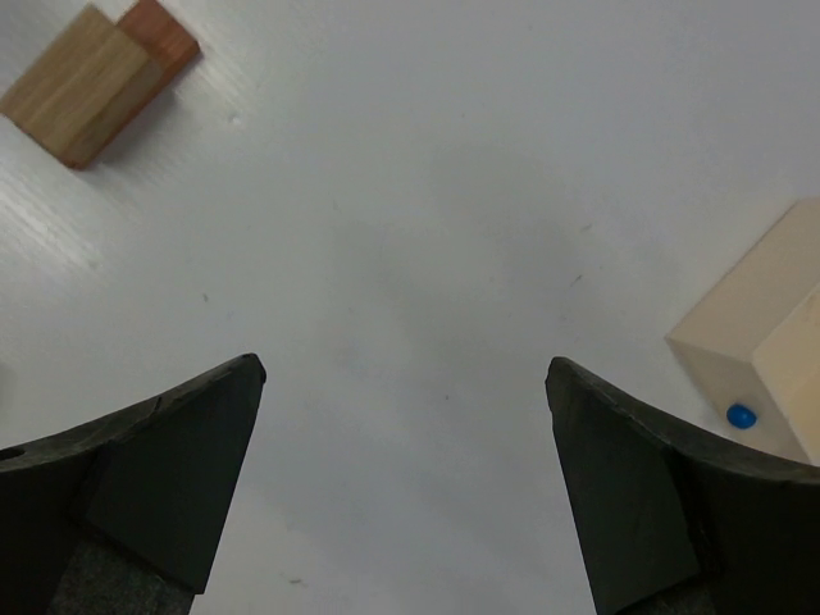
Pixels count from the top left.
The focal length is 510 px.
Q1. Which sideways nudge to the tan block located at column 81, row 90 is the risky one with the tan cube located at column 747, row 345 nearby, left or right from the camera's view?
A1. Right

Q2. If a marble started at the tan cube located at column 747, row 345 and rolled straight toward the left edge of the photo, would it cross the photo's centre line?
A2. Yes

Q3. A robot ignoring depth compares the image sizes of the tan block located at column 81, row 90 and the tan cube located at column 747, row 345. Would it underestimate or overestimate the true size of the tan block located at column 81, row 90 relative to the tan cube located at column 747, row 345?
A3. Overestimate

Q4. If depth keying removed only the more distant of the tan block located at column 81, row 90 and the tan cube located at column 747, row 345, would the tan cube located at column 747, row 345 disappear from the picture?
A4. Yes

